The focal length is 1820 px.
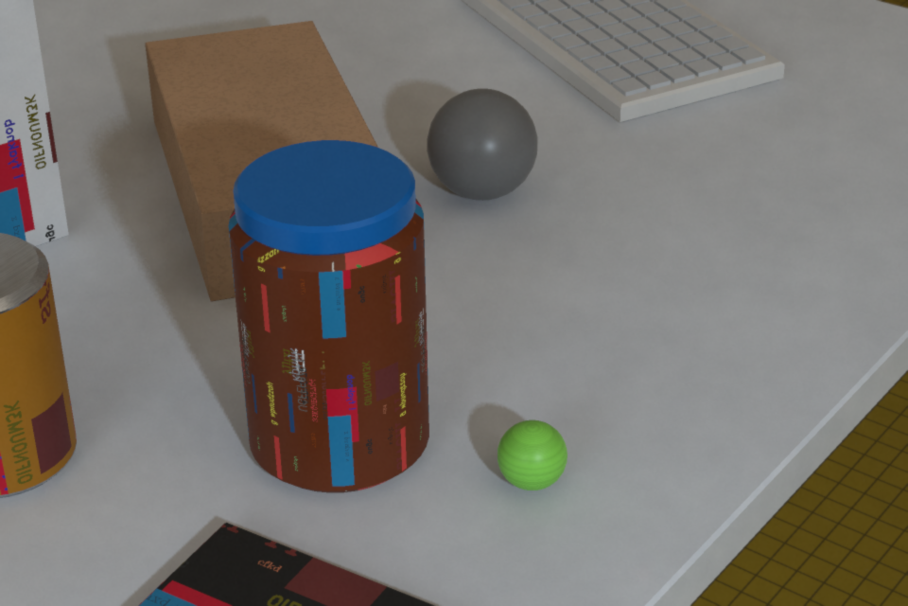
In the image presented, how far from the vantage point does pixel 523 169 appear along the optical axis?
1075 mm

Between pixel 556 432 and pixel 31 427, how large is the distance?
0.25m

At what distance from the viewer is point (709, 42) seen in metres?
1.25

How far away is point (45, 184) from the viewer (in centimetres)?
104.8

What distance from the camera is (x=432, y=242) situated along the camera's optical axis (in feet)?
3.48

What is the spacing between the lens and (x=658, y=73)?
120.3 cm

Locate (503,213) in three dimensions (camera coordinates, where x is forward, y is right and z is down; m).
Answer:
(1.088, 0.030, -0.054)

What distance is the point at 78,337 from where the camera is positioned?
985 millimetres

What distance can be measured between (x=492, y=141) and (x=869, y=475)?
1418 mm

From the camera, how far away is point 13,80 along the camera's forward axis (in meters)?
1.00

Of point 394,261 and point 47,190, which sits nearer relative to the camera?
point 394,261

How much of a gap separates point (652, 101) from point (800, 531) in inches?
46.65

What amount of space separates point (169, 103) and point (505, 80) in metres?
0.26

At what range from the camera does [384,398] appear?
0.84 metres

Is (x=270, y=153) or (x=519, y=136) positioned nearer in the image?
(x=270, y=153)

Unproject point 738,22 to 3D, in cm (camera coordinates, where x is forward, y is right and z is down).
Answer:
(130.8, 20.5, -20.2)

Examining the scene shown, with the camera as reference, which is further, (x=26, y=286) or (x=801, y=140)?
(x=801, y=140)

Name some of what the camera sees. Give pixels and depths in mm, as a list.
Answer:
- jar (331, 313): 808 mm
